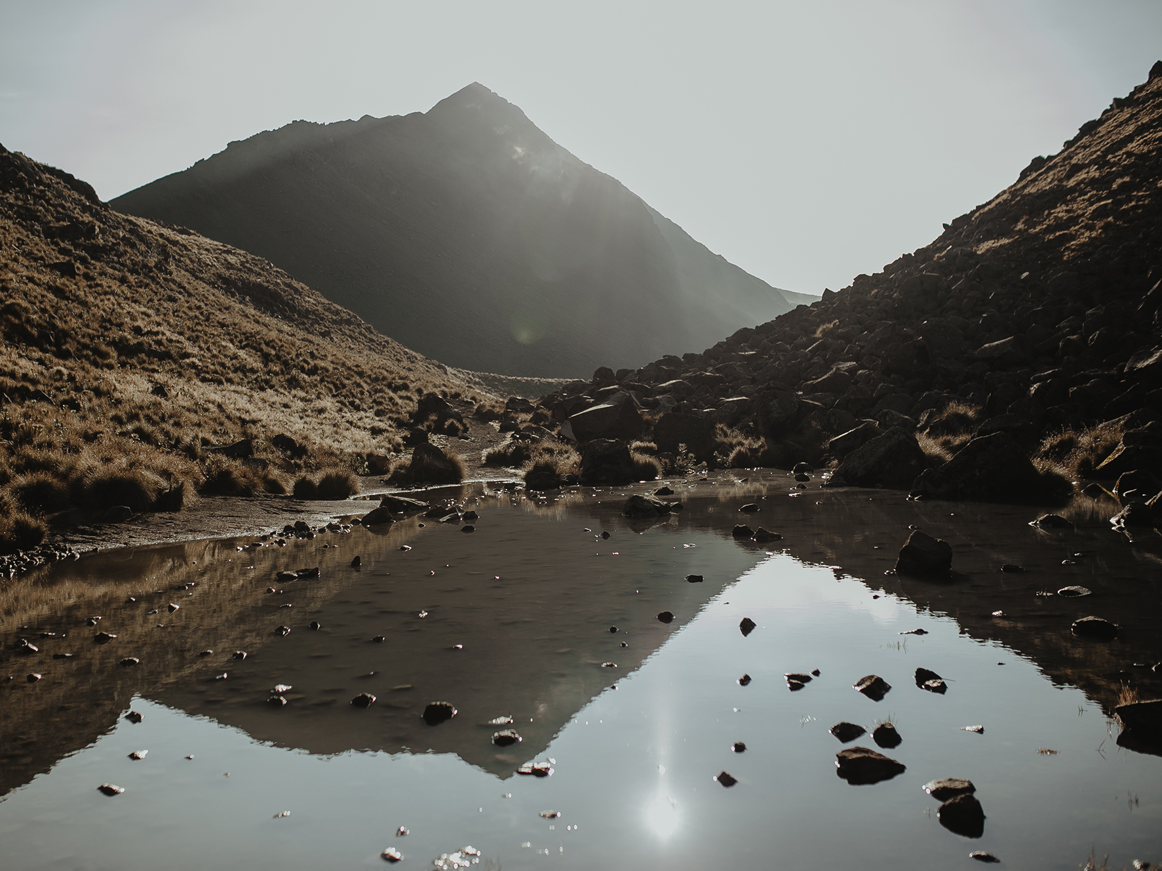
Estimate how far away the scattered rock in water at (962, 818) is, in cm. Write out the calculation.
Edge pixels: (938, 817), (985, 817)
Real size ≈ 26.4 cm
Size in pixels = 985 - 938 = 47 px
Focal length ≈ 720 px
Distance = focal length × real size / size in pixels = 720 × 26.4 / 47 = 404.4 cm
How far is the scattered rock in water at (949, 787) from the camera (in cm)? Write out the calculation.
Edge pixels: (927, 793), (970, 780)
Real size ≈ 27.3 cm
Size in pixels = √((970 - 927)² + (793 - 780)²) = 45 px
Distance = focal length × real size / size in pixels = 720 × 27.3 / 45 = 436.8 cm
